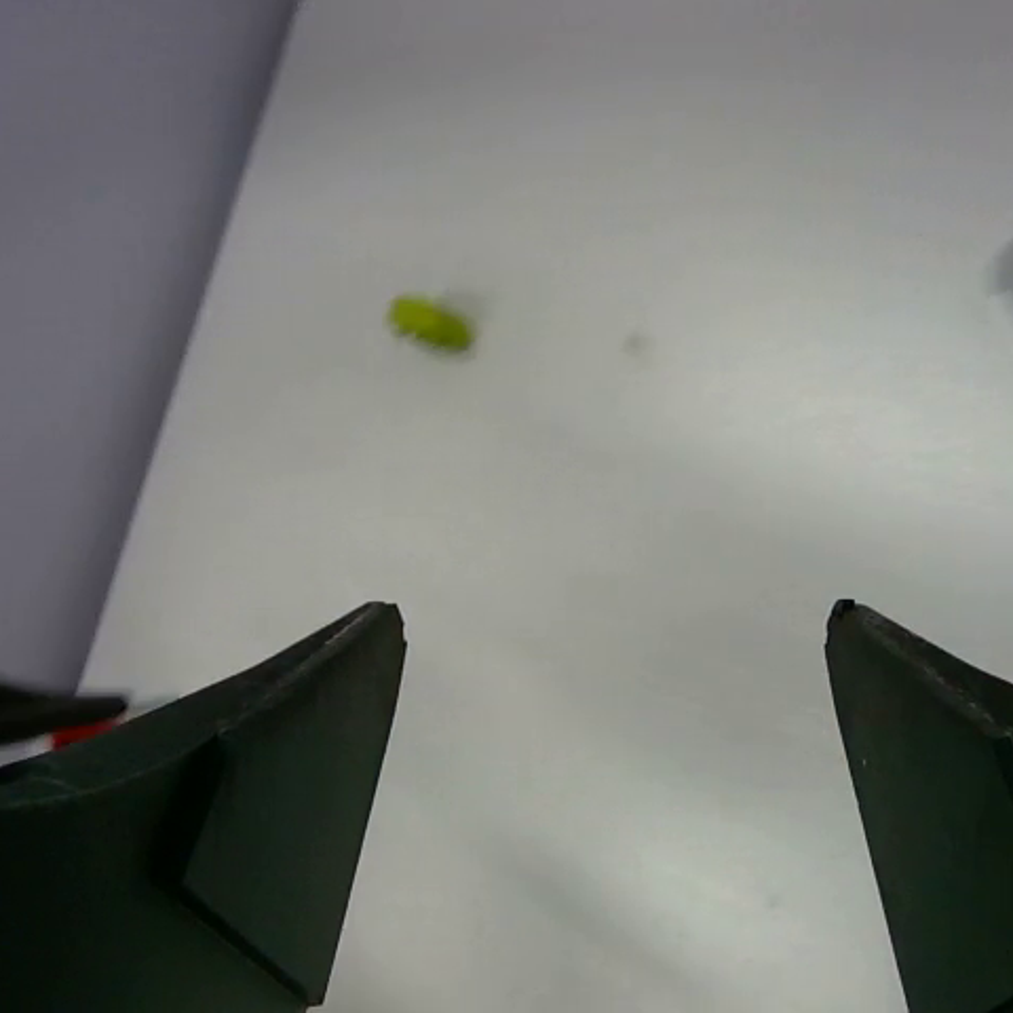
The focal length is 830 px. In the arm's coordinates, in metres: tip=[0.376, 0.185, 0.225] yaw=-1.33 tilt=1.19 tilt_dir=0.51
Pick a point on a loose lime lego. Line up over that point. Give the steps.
Loose lime lego: at (433, 321)
Going straight down, the gripper lands at: (936, 671)
Offset right in the picture ≈ -0.266 m
Offset up in the picture ≈ 0.216 m
Picture right, in the arm's axes = (cos(yaw), sin(yaw)) = (cos(-1.33), sin(-1.33)) = (0.238, -0.971)
Picture up, in the arm's axes = (-sin(yaw), cos(yaw)) = (0.971, 0.238)
Move = offset right · picture right + offset up · picture up = -0.266 · (0.238, -0.971) + 0.216 · (0.971, 0.238) = (0.146, 0.310) m
Target = tip + move = (0.376, 0.185) + (0.146, 0.310) = (0.522, 0.495) m
Distance to move = √(0.146² + 0.310²) = 0.343 m
Lined up already (within 0.02 m)? 0.343 ≥ 0.02, so no
